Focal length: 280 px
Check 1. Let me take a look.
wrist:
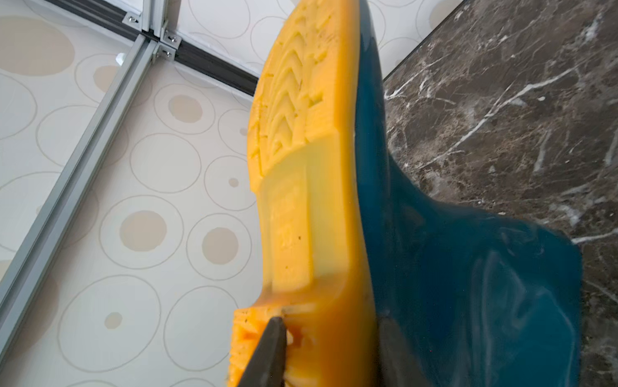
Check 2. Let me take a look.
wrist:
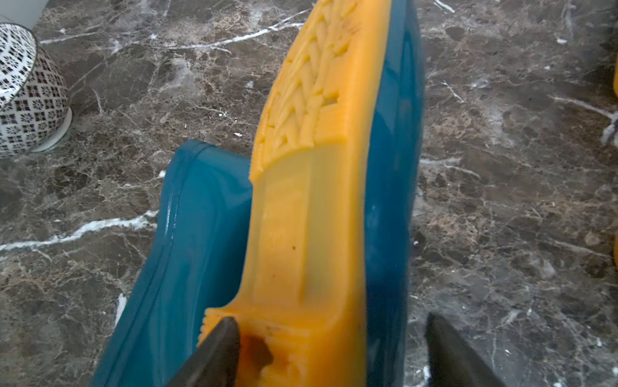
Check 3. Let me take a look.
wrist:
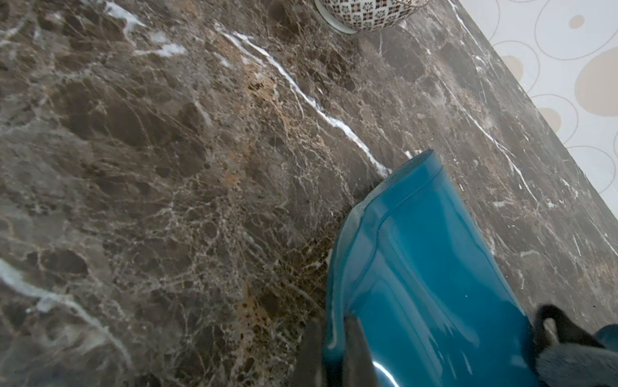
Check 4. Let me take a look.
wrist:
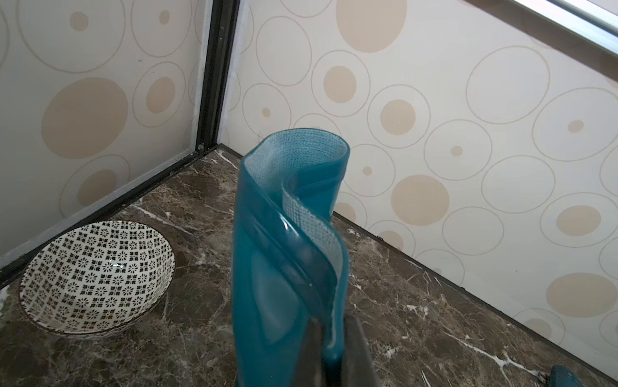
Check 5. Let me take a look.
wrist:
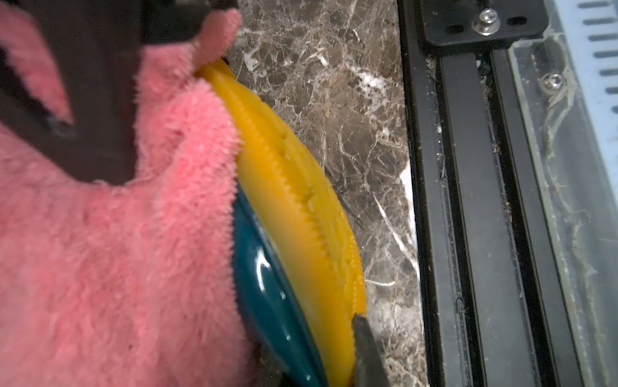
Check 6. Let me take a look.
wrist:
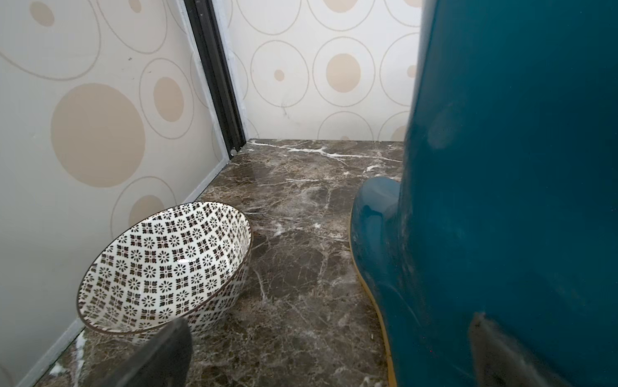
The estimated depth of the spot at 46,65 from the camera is 266mm.
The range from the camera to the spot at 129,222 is 363mm.
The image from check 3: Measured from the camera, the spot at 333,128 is 208mm away.
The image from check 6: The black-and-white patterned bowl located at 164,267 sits 264mm from the camera.
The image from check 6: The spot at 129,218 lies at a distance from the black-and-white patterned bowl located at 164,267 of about 139mm.
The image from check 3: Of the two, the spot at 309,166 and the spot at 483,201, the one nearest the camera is the spot at 309,166.
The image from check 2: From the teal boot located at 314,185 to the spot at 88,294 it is 227mm.
